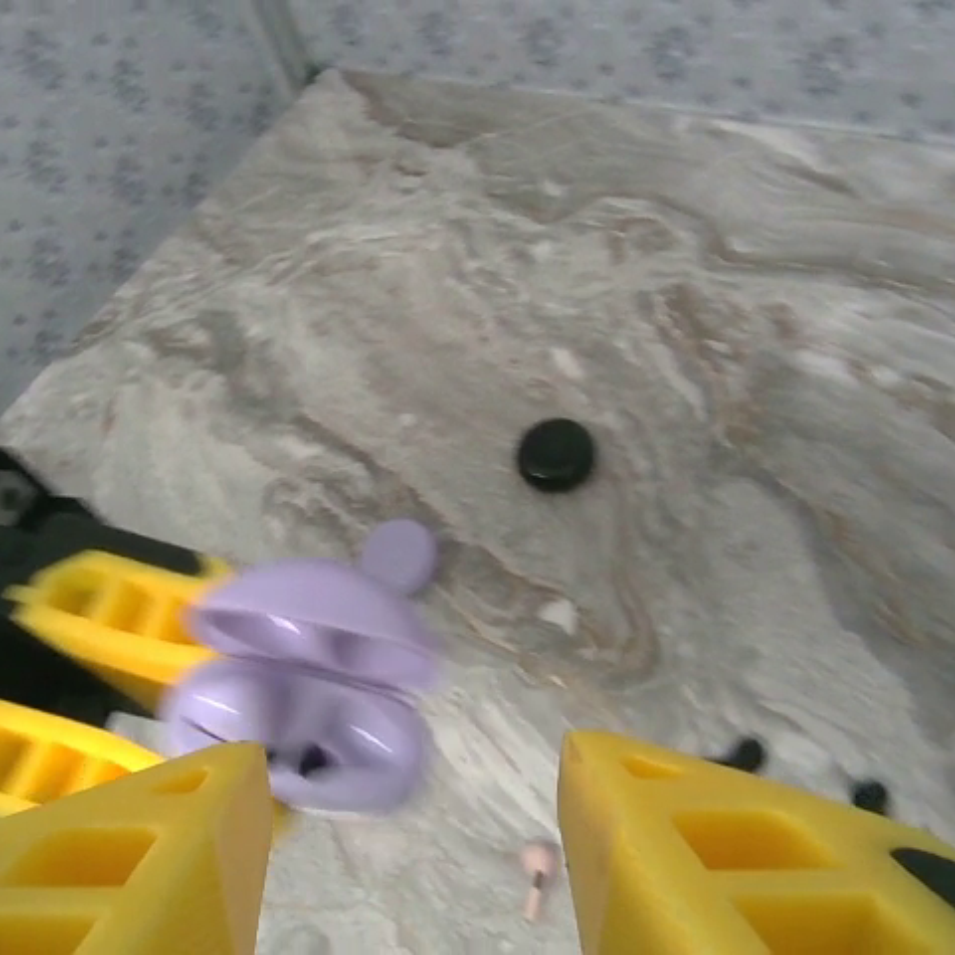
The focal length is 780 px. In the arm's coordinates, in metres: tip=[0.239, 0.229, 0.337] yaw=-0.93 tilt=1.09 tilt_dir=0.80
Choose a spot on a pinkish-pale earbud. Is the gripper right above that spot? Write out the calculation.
Pinkish-pale earbud: pixel (542, 856)
Where the gripper would land: (625, 947)
Error right in the picture ≈ -0.034 m
Error up in the picture ≈ 0.039 m
Picture right, in the arm's axes = (cos(yaw), sin(yaw)) = (cos(-0.93), sin(-0.93)) = (0.598, -0.802)
Picture up, in the arm's axes = (-sin(yaw), cos(yaw)) = (0.802, 0.598)
Move = error right × picture right + error up × picture up = -0.034 × (0.598, -0.802) + 0.039 × (0.802, 0.598) = (0.011, 0.051) m
Target = tip + move = (0.239, 0.229) + (0.011, 0.051) = (0.250, 0.280) m
Distance to move = √(0.011² + 0.051²) = 0.052 m
Lined up (within 0.02 m)? 0.052 ≥ 0.02, so no
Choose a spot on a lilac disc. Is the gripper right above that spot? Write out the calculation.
Lilac disc: pixel (398, 552)
Where the gripper would land: (625, 947)
Error right in the picture ≈ -0.101 m
Error up in the picture ≈ 0.208 m
Picture right, in the arm's axes = (cos(yaw), sin(yaw)) = (cos(-0.93), sin(-0.93)) = (0.598, -0.802)
Picture up, in the arm's axes = (-sin(yaw), cos(yaw)) = (0.802, 0.598)
Move = error right × picture right + error up × picture up = -0.101 × (0.598, -0.802) + 0.208 × (0.802, 0.598) = (0.106, 0.205) m
Target = tip + move = (0.239, 0.229) + (0.106, 0.205) = (0.345, 0.434) m
Distance to move = √(0.106² + 0.205²) = 0.231 m
Lined up (within 0.02 m)? 0.231 ≥ 0.02, so no
